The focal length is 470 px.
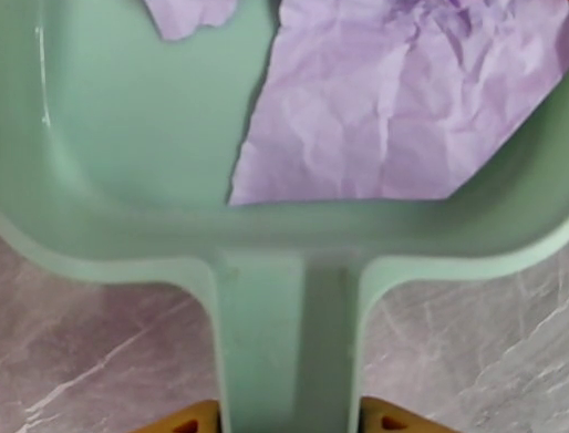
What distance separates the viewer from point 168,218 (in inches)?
4.21

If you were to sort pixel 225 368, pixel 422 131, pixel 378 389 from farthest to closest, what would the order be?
pixel 378 389 → pixel 422 131 → pixel 225 368

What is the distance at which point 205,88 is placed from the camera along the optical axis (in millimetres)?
103

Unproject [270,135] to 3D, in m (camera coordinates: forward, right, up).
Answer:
(0.102, -0.003, 0.018)

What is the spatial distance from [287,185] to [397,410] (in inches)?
2.13

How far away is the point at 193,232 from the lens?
10.4 centimetres

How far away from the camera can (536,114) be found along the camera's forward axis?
0.309ft

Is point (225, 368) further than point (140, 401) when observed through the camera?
No

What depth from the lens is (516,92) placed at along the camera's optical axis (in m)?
0.087

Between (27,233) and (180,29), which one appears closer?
(27,233)

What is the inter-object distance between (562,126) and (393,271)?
5.4 centimetres

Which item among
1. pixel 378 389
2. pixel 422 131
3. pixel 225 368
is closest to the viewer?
pixel 225 368

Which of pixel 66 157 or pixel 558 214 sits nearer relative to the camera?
pixel 558 214

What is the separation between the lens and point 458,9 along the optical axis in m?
0.085

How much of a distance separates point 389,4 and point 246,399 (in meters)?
0.082

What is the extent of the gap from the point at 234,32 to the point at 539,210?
7.7cm

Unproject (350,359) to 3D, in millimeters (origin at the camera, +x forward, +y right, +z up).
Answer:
(73, 11, -23)

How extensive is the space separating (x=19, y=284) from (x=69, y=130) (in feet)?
0.216

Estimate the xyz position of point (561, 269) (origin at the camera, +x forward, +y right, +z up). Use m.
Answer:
(0.134, 0.092, -0.019)

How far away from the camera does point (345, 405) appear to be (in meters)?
0.072

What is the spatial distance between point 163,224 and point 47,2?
64 mm

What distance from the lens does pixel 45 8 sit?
0.314 ft

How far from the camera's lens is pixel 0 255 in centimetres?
13.2
